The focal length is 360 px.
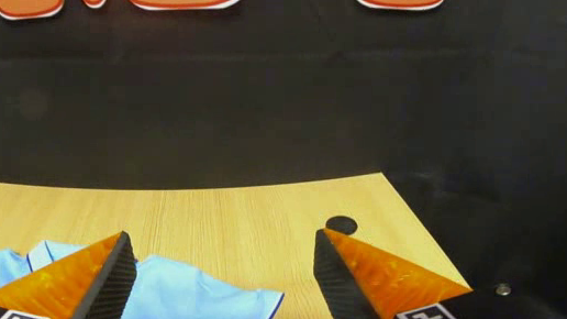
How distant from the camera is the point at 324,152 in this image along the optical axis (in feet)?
2.085

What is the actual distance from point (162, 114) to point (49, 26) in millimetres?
232

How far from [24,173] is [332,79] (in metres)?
0.600

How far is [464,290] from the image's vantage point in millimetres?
100

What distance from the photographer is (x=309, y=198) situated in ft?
2.075

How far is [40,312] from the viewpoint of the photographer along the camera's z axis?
3.02 inches

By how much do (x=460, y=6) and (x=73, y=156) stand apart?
2.409 feet

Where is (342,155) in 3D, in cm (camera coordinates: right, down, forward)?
(10.9, -0.5, 64.7)

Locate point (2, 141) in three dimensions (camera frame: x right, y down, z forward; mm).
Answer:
(-502, -8, 492)

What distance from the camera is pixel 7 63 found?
39.8 cm

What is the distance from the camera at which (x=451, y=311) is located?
0.084 meters

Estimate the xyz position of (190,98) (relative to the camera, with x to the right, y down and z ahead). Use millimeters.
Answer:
(-139, -102, 506)

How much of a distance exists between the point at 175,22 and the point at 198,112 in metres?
0.166

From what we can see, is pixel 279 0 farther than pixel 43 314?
Yes

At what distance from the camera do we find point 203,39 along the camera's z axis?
1.456 feet

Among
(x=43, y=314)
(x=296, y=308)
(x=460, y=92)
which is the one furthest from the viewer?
(x=460, y=92)

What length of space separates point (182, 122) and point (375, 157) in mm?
365

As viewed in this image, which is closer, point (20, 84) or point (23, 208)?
point (20, 84)

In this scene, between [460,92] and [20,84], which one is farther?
[460,92]

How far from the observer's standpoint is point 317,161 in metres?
0.643

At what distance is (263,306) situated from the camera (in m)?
0.419

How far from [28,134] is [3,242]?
226 mm

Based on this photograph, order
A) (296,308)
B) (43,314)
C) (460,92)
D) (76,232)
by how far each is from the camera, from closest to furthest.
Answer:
1. (43,314)
2. (296,308)
3. (76,232)
4. (460,92)
